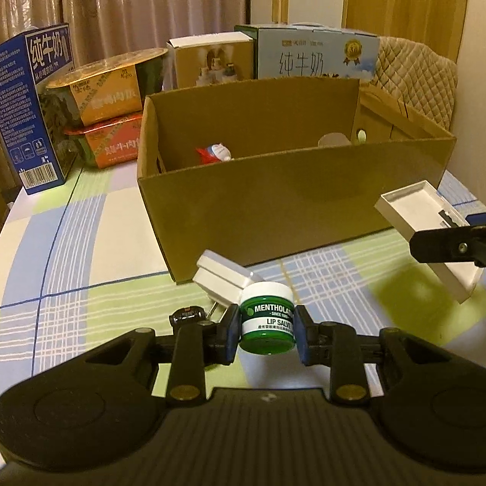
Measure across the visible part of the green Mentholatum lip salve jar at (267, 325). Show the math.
True size ≈ 3.9 cm
Opposite edges: (267, 281), (267, 354)
Size in the image = 354 − 281 = 73 px
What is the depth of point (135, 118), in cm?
37.1
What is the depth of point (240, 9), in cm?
101.2
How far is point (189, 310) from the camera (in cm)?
24.9
